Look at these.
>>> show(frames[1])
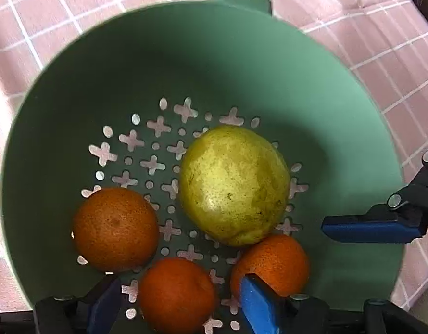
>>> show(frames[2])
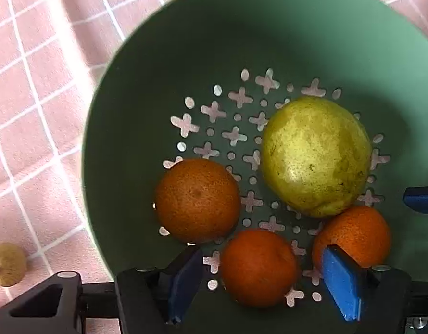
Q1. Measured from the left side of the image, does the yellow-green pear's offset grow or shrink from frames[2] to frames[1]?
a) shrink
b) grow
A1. a

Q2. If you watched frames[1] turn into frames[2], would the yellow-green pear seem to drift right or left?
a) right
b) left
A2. a

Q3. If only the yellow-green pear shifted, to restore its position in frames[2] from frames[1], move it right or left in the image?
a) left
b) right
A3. b

